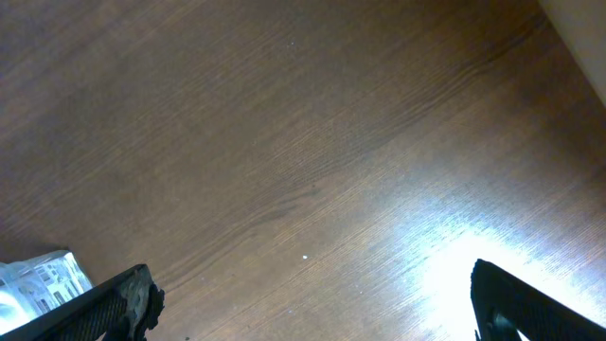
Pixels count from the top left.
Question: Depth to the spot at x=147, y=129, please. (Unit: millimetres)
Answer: It's 380 mm away.

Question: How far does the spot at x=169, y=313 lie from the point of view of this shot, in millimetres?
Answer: Around 385 mm.

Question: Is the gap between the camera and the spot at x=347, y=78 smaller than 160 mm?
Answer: no

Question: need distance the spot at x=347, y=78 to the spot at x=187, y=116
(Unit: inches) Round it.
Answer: Approximately 8 in.

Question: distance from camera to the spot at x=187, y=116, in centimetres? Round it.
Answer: 38 cm, roughly.

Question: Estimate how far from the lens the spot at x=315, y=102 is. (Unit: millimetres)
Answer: 384 mm from the camera.

